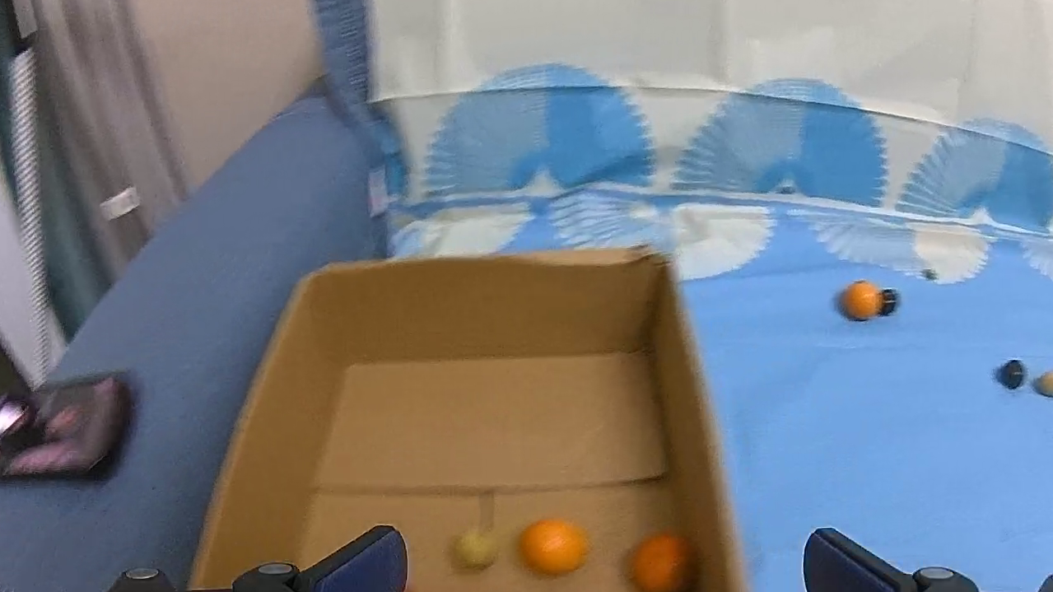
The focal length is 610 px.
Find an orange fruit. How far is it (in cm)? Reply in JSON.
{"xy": [555, 546], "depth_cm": 36.8}
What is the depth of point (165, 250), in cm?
42.1
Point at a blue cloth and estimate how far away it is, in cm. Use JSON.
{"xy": [184, 323], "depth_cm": 37.0}
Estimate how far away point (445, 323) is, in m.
0.486
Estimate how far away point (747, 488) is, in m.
0.463
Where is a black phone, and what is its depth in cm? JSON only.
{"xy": [84, 431], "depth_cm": 26.8}
